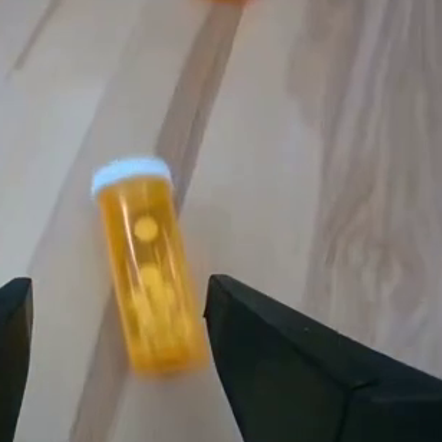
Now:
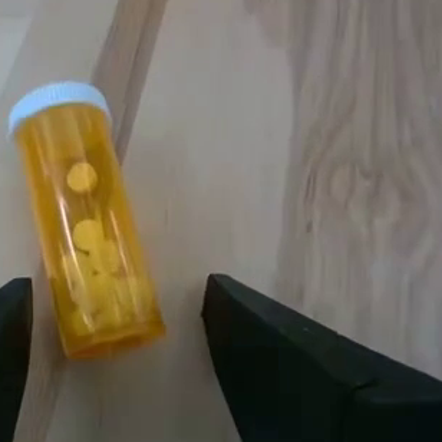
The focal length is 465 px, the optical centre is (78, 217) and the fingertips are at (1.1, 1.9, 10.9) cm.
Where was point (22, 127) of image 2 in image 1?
[103, 191]
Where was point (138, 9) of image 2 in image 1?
[196, 86]
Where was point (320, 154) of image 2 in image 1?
[342, 225]
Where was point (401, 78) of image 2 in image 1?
[413, 164]
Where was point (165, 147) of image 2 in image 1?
[214, 208]
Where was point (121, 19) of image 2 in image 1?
[180, 94]
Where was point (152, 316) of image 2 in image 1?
[198, 342]
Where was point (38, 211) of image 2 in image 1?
[113, 258]
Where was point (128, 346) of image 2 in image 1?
[178, 364]
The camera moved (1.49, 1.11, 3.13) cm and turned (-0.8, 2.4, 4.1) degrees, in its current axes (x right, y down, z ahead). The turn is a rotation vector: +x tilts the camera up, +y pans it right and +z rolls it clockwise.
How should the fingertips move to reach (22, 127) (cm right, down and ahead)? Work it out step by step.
Match in image 1: (103, 191)
Lens distortion: small
With the camera's turn undone = (103, 191) rotated by (0.8, -2.4, -4.1) degrees = (81, 183)
Disparity in x = 81 - 22 = 59 px
Pixels from centre = 81 - 78 = 3 px
Depth = (focal length * move right - pixels from centre * move ahead) / disparity = (465 * 1.49 - 3 * 3.13) / 59 = (692.85 - 9.39) / 59 = 683.46 / 59 = 11.6 cm
Right of the camera = (x - centre x) * depth / focal length = (22 - 78) * 11.6 / 465 = -1.4 cm
Down from the camera = (y - centre y) * depth / focal length = (127 - 217) * 11.6 / 465 = -2.2 cm
From the fingertips = (right, down, depth) - fingertips = (-1.4, -2.2, 11.6) - (1.1, 1.9, 10.9) = (-2.5, -4.1, 0.7) cm
If I closed now, would that point be between the fingertips? no
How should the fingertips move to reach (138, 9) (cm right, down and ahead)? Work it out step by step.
Match in image 1: (196, 86)
Lens distortion: small
With the camera's turn undone = (196, 86) rotated by (0.8, -2.4, -4.1) degrees = (166, 73)
Disparity in y = 73 - 9 = 64 px
Pixels from centre = 73 - 217 = -144 px
Depth = (focal length * move down - pixels from centre * move ahead) / disparity = (465 * 1.11 - (-144) * 3.13) / 64 = (516.15 - (-450.72)) / 64 = 966.87 / 64 = 15.1 cm
Right of the camera = (x - centre x) * depth / focal length = (138 - 78) * 15.1 / 465 = 1.9 cm
Down from the camera = (y - centre y) * depth / focal length = (9 - 217) * 15.1 / 465 = -6.8 cm
From the fingertips = (right, down, depth) - fingertips = (1.9, -6.8, 15.1) - (1.1, 1.9, 10.9) = (0.8, -8.7, 4.2) cm
If I closed now, would that point be between the fingertips? no
